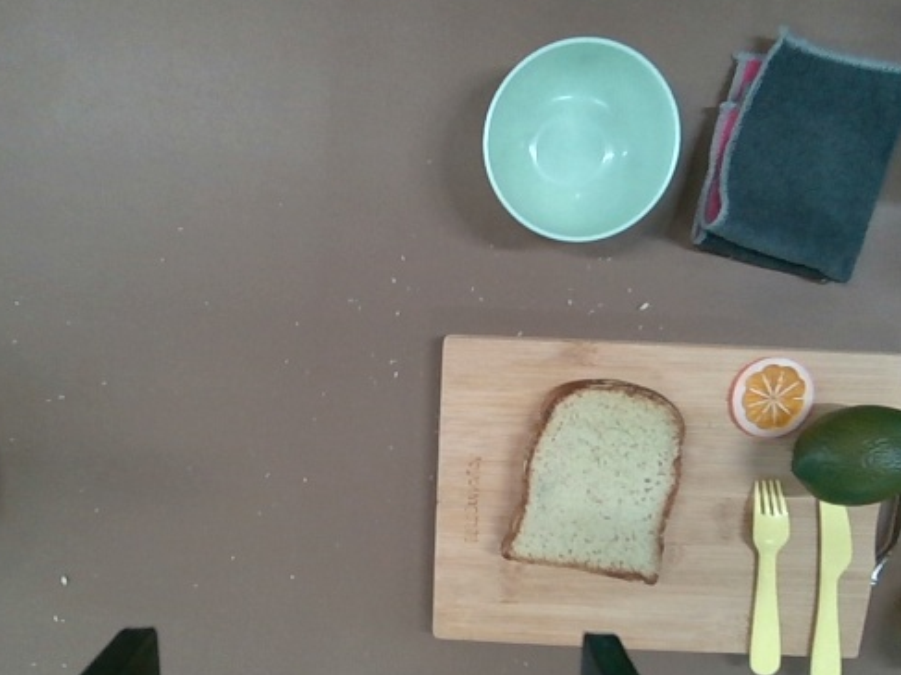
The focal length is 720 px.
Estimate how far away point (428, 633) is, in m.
0.574
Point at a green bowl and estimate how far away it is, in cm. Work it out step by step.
Pixel: (581, 119)
Edge pixels: (581, 37), (581, 241)
Span in pixels = 241 - 37 = 204 px
True span ≈ 12.1 cm
Distance = focal length * true span / span in pixels = 720 * 12.1 / 204 = 42.7 cm
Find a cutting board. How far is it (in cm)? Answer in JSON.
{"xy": [491, 598], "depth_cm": 55.1}
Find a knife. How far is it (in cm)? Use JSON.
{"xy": [833, 516], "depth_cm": 51.8}
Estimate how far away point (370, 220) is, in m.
0.506
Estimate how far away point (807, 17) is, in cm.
46.5
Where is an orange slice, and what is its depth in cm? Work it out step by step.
Pixel: (772, 400)
Edge pixels: (731, 397), (813, 397)
Span in pixels = 813 - 731 = 82 px
True span ≈ 5.6 cm
Distance = focal length * true span / span in pixels = 720 * 5.6 / 82 = 49.2 cm
